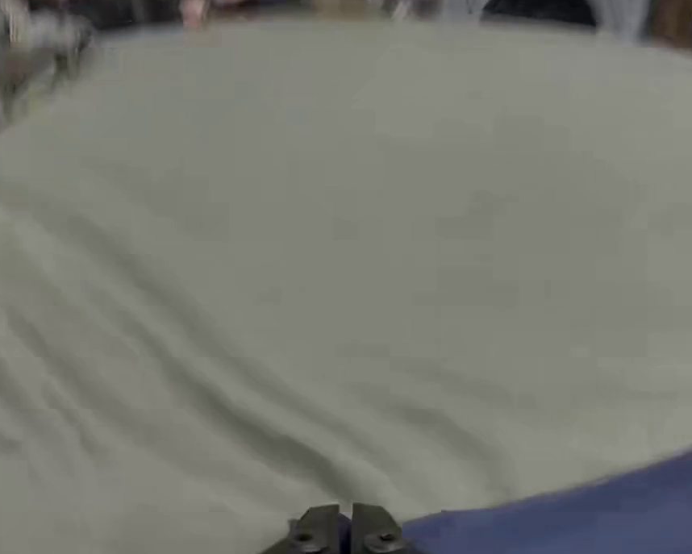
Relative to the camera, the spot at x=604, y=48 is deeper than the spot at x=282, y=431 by 49cm.
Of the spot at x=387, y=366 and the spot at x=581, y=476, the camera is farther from the spot at x=387, y=366.
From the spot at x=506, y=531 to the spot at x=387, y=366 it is 9cm.
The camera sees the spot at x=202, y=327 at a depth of 22cm.
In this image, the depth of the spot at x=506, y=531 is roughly 14cm.
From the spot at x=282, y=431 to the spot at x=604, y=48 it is 83cm.
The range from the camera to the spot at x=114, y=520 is 15cm.
